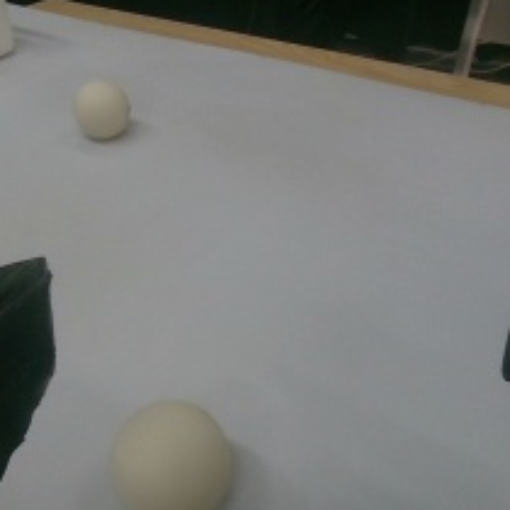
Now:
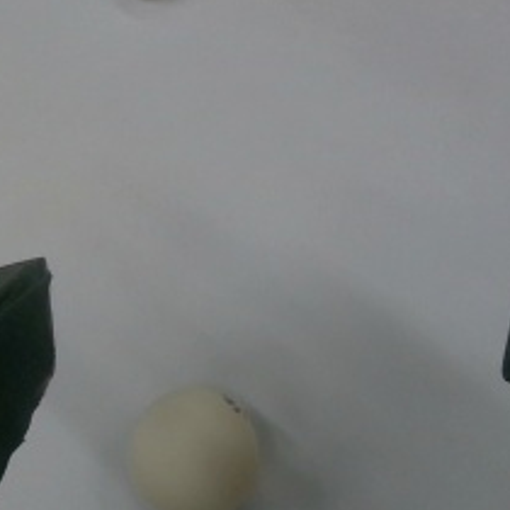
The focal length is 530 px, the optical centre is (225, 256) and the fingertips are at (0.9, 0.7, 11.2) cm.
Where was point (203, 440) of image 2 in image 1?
[183, 440]
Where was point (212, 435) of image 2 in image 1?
[191, 438]
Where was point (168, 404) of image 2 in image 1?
[149, 415]
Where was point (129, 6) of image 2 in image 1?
[90, 149]
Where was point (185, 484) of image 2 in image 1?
[169, 481]
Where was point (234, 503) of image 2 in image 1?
[211, 507]
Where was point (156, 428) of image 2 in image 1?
[139, 435]
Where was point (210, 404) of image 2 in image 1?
[189, 412]
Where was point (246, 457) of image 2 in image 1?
[221, 463]
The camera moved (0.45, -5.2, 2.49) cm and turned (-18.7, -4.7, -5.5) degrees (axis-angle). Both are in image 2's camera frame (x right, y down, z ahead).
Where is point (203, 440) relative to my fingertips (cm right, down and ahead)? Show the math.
In image 1: (183, 440)
Lens distortion: small
With the camera's turn undone = (183, 440) rotated by (18.7, 4.7, 5.5) degrees = (220, 257)
Parallax in y = 257 - 440 = -183 px
Pixels from centre = 257 - 256 = 1 px
Depth = (focal length * move down - pixels from centre * move ahead) / parallax = (530 * (-5.2) - 1 * 2.49) / (-183) = (-2756 - 2.49) / (-183) = -2758.49 / (-183) = 15.1 cm
Right of the camera = (x - centre x) * depth / focal length = (203 - 225) * 15.1 / 530 = -0.6 cm
Down from the camera = (y - centre y) * depth / focal length = (440 - 256) * 15.1 / 530 = 5.2 cm
From the fingertips = (right, down, depth) - fingertips = (-0.6, 5.2, 15.1) - (0.9, 0.7, 11.2) = (-1.5, 4.5, 3.9) cm
Between the fingers? no
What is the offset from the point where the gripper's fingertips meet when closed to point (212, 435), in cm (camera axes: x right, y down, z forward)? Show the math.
In image 1: (191, 438)
Lens distortion: small
With the camera's turn undone = (191, 438) rotated by (18.7, 4.7, 5.5) degrees = (227, 256)
Parallax in y = 256 - 435 = -179 px
Pixels from centre = 256 - 256 = 0 px
Depth = (focal length * move down - pixels from centre * move ahead) / parallax = (530 * (-5.2) - 0 * 2.49) / (-179) = (-2756 - 0) / (-179) = -2756 / (-179) = 15.4 cm
Right of the camera = (x - centre x) * depth / focal length = (212 - 225) * 15.4 / 530 = -0.4 cm
Down from the camera = (y - centre y) * depth / focal length = (435 - 256) * 15.4 / 530 = 5.2 cm
From the fingertips = (right, down, depth) - fingertips = (-0.4, 5.2, 15.4) - (0.9, 0.7, 11.2) = (-1.3, 4.5, 4.2) cm
Between the fingers? no
